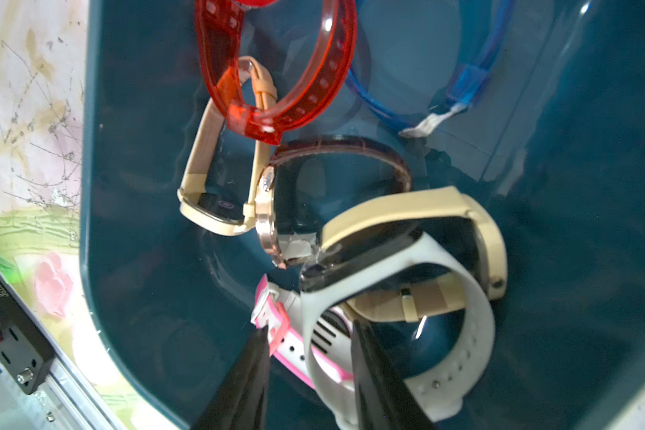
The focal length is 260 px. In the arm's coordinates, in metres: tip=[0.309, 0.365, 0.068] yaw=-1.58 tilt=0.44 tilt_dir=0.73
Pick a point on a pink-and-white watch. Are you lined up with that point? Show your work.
Pink-and-white watch: pixel (290, 344)
Spot straight below the gripper: (309, 342)
Error right in the picture ≈ -0.012 m
Error up in the picture ≈ -0.011 m
Picture right, in the arm's axes = (cos(yaw), sin(yaw)) = (cos(-1.58), sin(-1.58)) = (-0.009, -1.000)
Picture up, in the arm's axes = (-sin(yaw), cos(yaw)) = (1.000, -0.009)
Move = error right · picture right + error up · picture up = -0.012 · (-0.009, -1.000) + (-0.011) · (1.000, -0.009) = (-0.011, 0.012) m
Goal = tip + move = (0.309, 0.365) + (-0.011, 0.012) = (0.298, 0.377) m
Distance to move = √((-0.011)² + 0.012²) = 0.016 m
Lined up (within 0.02 m)? 0.016 < 0.02, so yes
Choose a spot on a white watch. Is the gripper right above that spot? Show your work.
White watch: pixel (438, 388)
Spot straight below the gripper: (309, 342)
Error right in the picture ≈ 0.047 m
Error up in the picture ≈ -0.018 m
Picture right, in the arm's axes = (cos(yaw), sin(yaw)) = (cos(-1.58), sin(-1.58)) = (-0.009, -1.000)
Picture up, in the arm's axes = (-sin(yaw), cos(yaw)) = (1.000, -0.009)
Move = error right · picture right + error up · picture up = 0.047 · (-0.009, -1.000) + (-0.018) · (1.000, -0.009) = (-0.018, -0.047) m
Goal = tip + move = (0.309, 0.365) + (-0.018, -0.047) = (0.291, 0.318) m
Distance to move = √((-0.018)² + (-0.047)²) = 0.050 m
Lined up (within 0.02 m)? 0.050 ≥ 0.02, so no
